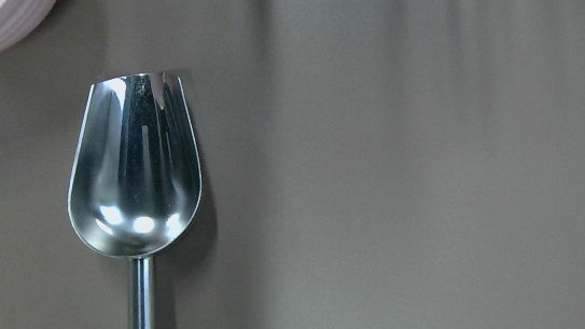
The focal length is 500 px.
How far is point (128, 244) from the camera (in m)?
0.358
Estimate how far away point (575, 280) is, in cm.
39.2
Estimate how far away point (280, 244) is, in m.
0.396
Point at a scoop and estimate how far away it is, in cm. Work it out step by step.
Position in the image: (135, 184)
Edge pixels: (70, 219), (173, 240)
Size in the image = √((173 − 70)² + (240 − 219)²) = 105 px
True size ≈ 7.4 cm
Depth = focal length × true size ÷ size in the image = 500 × 7.4 ÷ 105 = 35.2 cm
